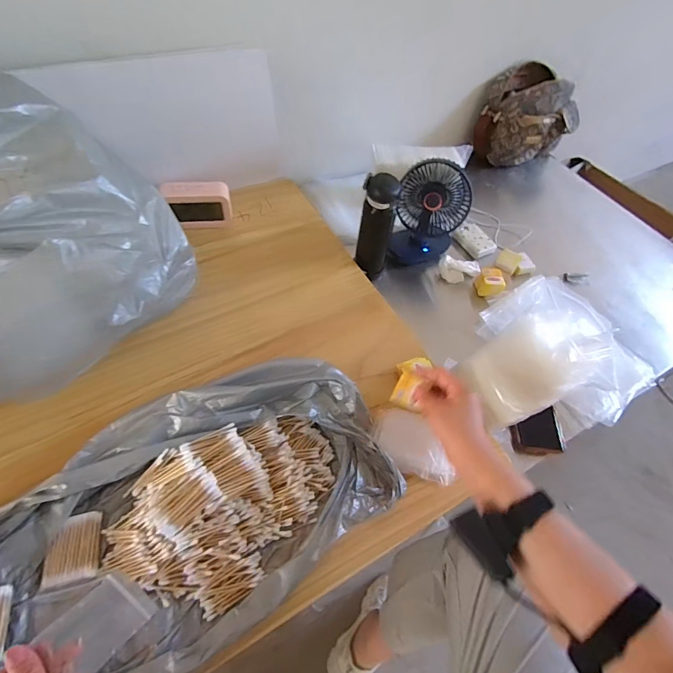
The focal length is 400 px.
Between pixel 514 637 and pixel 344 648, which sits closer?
pixel 514 637

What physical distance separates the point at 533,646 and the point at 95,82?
1.065 metres

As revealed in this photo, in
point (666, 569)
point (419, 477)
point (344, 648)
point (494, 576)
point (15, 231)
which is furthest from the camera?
point (666, 569)

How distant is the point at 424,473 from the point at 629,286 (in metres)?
0.976

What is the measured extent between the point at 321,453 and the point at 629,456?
1.077 m

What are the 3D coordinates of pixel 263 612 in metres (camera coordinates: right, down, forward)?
(-0.084, 0.321, 0.465)

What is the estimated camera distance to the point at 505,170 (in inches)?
46.68

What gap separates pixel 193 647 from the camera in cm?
44.2

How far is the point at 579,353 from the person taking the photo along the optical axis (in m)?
0.491

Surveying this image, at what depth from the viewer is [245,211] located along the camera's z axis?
865 millimetres

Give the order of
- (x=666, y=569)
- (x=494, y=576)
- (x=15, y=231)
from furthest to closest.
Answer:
(x=666, y=569) → (x=15, y=231) → (x=494, y=576)

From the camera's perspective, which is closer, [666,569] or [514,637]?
[514,637]

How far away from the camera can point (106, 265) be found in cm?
45.3

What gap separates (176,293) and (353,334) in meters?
0.308

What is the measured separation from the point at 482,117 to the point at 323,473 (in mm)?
1032

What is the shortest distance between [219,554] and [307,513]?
0.377ft

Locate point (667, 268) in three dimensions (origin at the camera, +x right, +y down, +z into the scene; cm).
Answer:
(87.3, -17.9, 103.6)

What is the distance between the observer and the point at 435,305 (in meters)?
0.976

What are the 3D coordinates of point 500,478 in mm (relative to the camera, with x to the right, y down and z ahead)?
(176, 152, 424)

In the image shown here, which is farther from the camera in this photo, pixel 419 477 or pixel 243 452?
pixel 419 477

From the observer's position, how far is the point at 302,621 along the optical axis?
2.914ft

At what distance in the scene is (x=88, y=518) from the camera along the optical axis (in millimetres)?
507

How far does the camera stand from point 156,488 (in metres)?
0.507
